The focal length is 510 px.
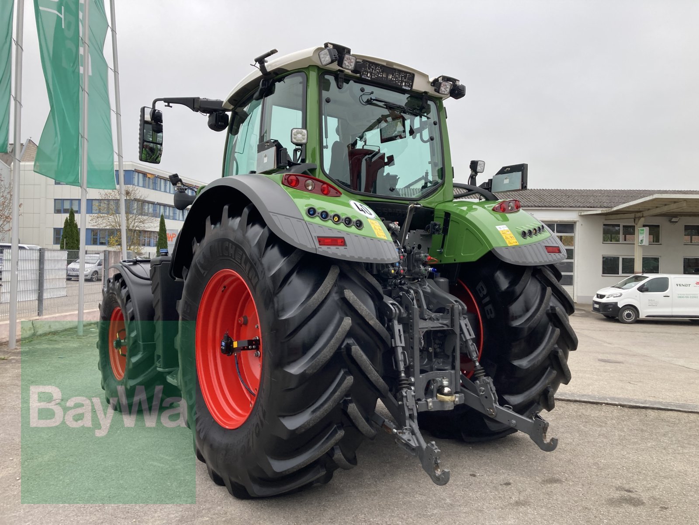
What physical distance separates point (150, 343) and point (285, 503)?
6.80 ft

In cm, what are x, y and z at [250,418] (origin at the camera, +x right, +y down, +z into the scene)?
(-49, 77, 252)

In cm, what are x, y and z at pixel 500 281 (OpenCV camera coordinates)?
(96, 12, 321)

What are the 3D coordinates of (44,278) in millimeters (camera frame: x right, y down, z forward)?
(-5483, 279, 9148)

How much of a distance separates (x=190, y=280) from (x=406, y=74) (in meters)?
1.96

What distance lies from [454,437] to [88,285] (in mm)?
10119

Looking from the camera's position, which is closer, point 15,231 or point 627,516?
point 627,516

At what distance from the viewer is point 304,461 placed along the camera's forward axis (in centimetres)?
228

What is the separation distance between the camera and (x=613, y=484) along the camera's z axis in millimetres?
2867

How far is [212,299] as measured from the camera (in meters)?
3.10

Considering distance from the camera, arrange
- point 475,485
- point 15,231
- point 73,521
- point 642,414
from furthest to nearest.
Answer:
1. point 15,231
2. point 642,414
3. point 475,485
4. point 73,521

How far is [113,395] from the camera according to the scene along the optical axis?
4391 mm

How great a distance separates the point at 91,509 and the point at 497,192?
10.9 feet

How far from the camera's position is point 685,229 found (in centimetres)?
2188

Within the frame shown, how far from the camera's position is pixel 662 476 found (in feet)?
9.81

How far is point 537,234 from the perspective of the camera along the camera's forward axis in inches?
131

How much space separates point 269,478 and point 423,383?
0.93 m

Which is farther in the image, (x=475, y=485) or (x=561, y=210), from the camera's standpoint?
(x=561, y=210)

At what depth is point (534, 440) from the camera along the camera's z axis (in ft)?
9.05

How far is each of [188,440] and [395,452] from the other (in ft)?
4.79

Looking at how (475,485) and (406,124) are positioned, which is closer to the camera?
(475,485)

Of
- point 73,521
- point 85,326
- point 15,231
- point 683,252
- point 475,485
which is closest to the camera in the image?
point 73,521

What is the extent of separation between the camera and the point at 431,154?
12.2 ft
